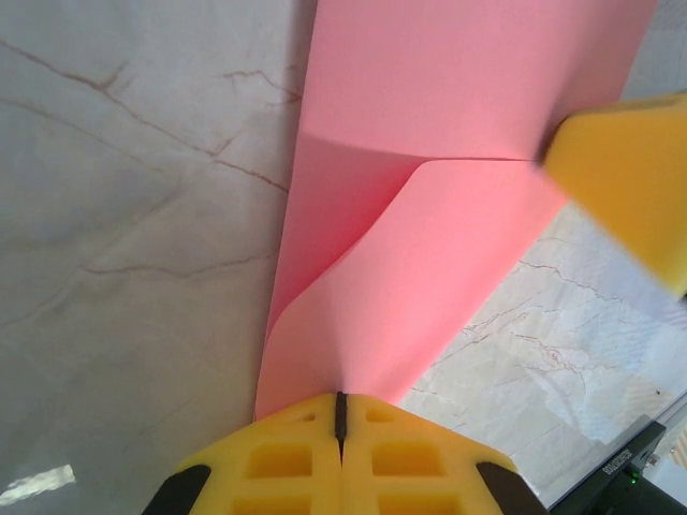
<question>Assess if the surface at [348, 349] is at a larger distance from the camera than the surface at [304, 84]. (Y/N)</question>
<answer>Y</answer>
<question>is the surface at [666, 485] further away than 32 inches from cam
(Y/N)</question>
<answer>N</answer>
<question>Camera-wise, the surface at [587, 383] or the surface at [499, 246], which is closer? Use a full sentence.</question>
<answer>Of the surface at [499, 246] and the surface at [587, 383], the one nearer the lens is the surface at [499, 246].</answer>
